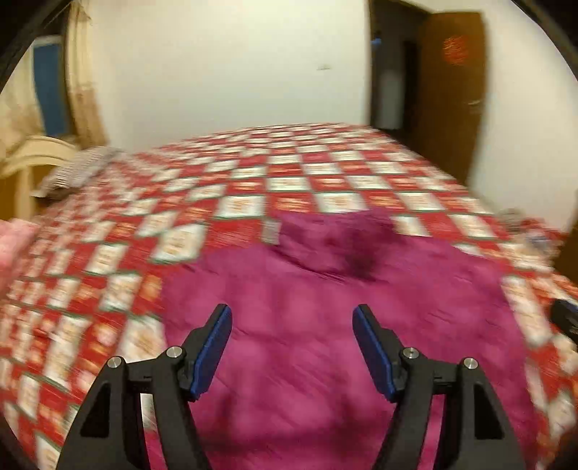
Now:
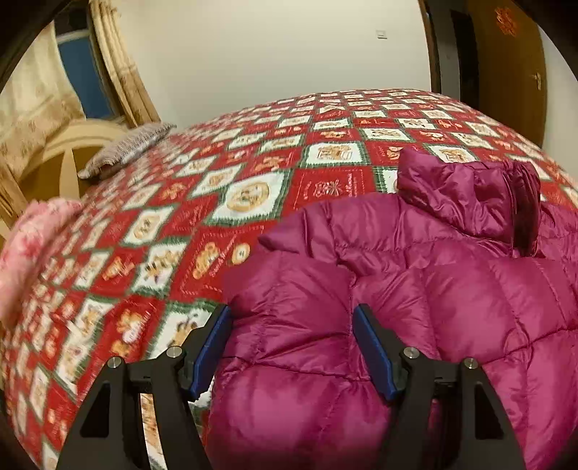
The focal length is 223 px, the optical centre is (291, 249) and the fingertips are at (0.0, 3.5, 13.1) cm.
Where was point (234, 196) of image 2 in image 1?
[169, 241]
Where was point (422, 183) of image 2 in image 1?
[284, 238]
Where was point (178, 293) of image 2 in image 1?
[138, 312]
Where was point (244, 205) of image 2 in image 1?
[175, 249]
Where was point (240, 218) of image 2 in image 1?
[174, 260]
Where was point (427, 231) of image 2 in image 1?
[280, 270]
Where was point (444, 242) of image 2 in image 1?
[289, 276]
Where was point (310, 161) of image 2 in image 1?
[222, 214]
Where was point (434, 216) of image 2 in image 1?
[288, 260]
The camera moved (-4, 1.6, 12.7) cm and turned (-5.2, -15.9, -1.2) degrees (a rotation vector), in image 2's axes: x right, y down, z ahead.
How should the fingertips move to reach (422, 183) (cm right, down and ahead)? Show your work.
Same point in image 1: (284, 238)
Lens distortion: too large to triangulate
Depth: about 16.3 cm
Right of the camera: about 11.4 cm
Down from the camera: about -5.7 cm
From the fingertips = (right, down, depth) - fingertips = (11.4, -5.7, 16.3) - (0.0, 3.5, 13.1) = (11.4, -9.2, 3.2) cm
Between the fingers? no
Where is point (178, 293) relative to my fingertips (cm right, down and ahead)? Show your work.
Same point in image 1: (138, 312)
Lens distortion: too large to triangulate
Depth: about 18.7 cm
Right of the camera: about -10.5 cm
Down from the camera: about 4.2 cm
From the fingertips = (right, down, depth) - fingertips = (-10.5, 4.2, 18.7) - (0.0, 3.5, 13.1) = (-10.5, 0.7, 5.6) cm
Between the fingers? no
